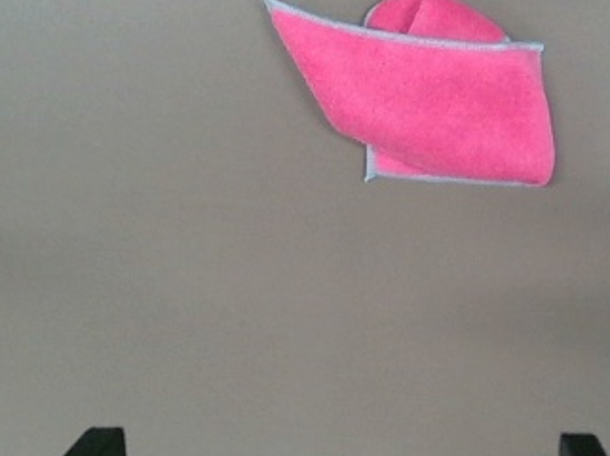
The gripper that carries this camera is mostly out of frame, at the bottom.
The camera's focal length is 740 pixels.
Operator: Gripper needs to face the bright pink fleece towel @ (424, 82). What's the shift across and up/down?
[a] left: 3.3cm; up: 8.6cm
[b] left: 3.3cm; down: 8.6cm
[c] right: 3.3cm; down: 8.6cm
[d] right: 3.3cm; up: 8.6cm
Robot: [d]
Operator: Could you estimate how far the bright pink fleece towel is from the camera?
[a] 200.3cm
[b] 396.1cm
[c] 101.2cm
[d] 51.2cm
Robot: [d]
